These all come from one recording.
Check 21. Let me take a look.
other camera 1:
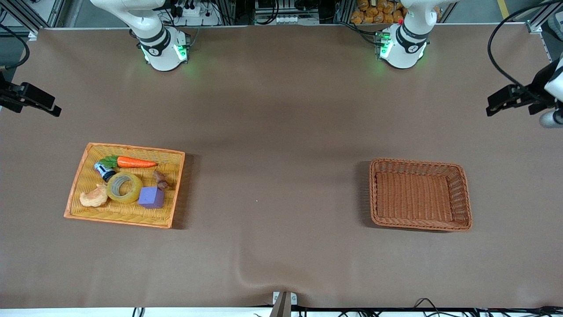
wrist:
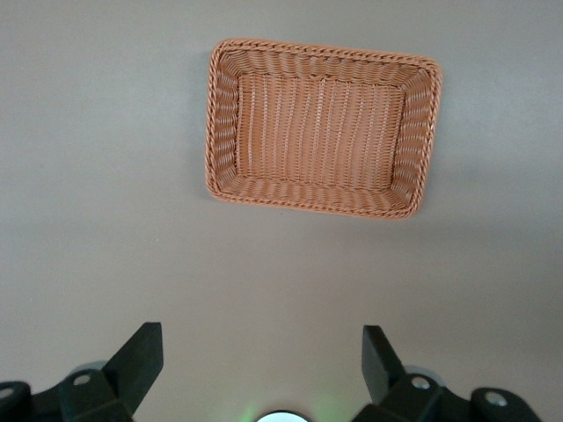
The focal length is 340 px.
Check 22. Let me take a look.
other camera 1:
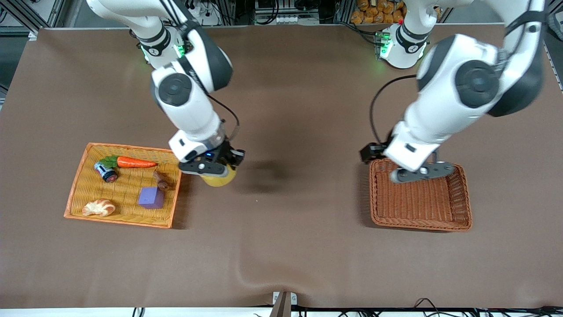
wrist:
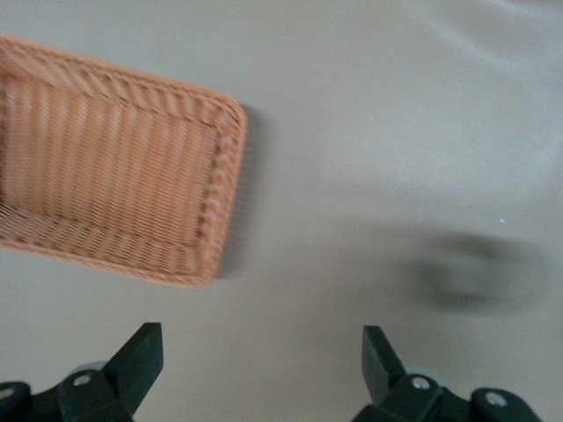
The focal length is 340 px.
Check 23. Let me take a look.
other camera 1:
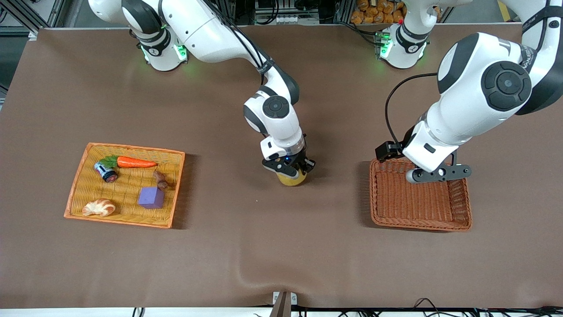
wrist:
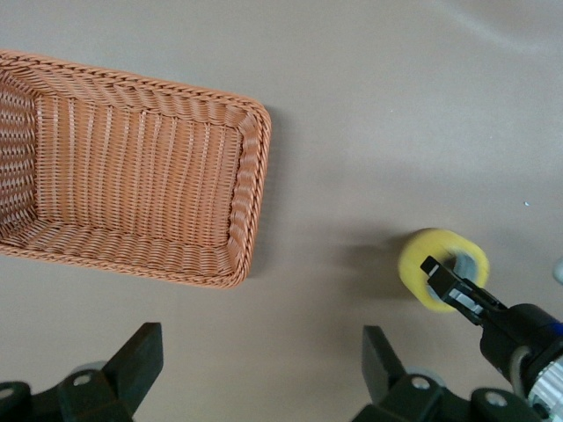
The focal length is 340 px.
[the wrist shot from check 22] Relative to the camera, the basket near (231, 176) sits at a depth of 412 mm.
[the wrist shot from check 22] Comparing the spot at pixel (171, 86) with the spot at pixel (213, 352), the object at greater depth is the spot at pixel (213, 352).
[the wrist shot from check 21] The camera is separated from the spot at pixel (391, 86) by 550 mm.
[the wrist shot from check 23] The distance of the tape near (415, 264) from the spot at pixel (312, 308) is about 167 mm.
